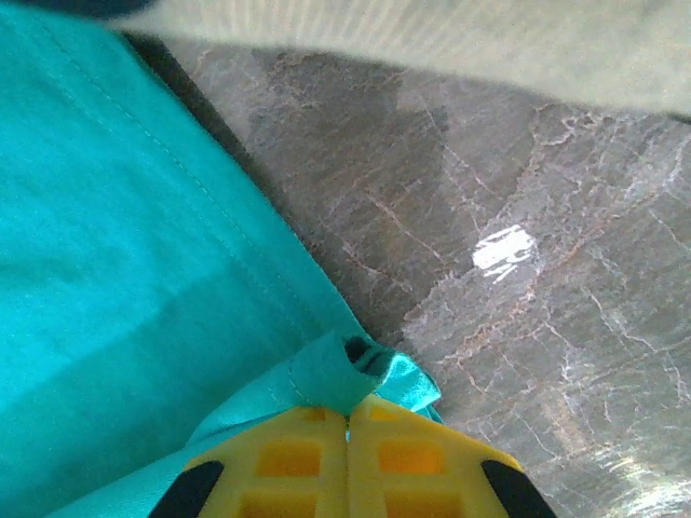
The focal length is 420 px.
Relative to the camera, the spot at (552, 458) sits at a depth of 0.158 metres.
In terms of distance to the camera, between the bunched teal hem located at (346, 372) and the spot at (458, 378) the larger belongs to the spot at (458, 378).
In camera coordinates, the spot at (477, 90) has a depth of 0.095 metres.
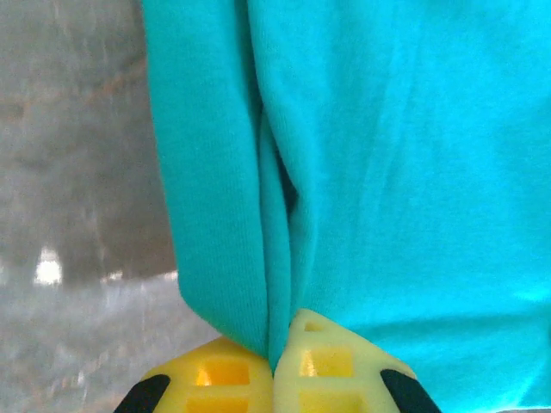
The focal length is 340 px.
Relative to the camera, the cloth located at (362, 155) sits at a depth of 0.102 metres.
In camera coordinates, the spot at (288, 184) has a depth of 0.093 metres.
